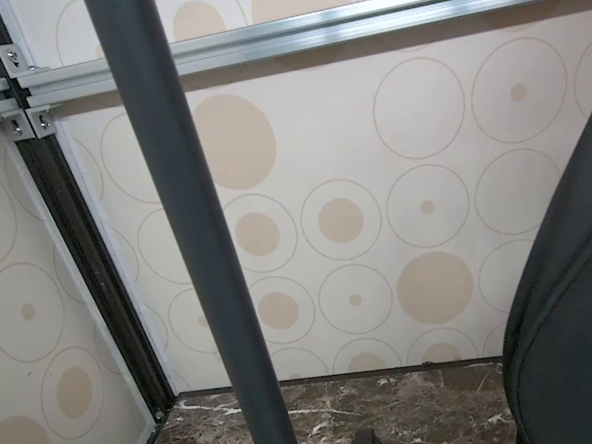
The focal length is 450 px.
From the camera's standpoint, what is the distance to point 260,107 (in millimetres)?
542

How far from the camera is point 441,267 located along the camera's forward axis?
578 mm

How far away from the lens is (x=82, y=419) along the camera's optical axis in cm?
58.8

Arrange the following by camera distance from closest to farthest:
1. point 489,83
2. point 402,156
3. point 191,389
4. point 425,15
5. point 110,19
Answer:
point 110,19 → point 425,15 → point 489,83 → point 402,156 → point 191,389

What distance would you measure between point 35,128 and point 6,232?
0.112m

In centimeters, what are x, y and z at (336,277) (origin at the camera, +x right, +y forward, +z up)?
(5.9, 61.0, -7.2)

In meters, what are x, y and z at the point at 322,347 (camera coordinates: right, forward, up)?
(0.043, 0.655, -0.176)

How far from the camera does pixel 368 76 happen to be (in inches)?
19.98

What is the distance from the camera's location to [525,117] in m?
0.492

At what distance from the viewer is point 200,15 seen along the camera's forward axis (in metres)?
0.518

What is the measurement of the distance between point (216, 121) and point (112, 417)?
403 millimetres

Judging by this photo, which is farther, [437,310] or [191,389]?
[191,389]

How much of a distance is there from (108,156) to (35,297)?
0.175m

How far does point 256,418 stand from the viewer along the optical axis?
22.4 cm

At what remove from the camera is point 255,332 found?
8.34 inches

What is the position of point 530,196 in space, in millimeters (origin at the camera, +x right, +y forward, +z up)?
(290, 523, 30)

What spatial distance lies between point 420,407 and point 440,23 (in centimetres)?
41.5

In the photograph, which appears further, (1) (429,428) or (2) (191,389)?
(2) (191,389)

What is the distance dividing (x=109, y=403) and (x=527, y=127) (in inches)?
24.90

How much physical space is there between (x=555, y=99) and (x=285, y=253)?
1.204 feet

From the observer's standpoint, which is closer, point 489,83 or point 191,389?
point 489,83

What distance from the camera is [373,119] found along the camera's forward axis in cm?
52.3

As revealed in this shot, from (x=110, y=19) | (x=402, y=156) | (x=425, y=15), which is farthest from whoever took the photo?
(x=402, y=156)
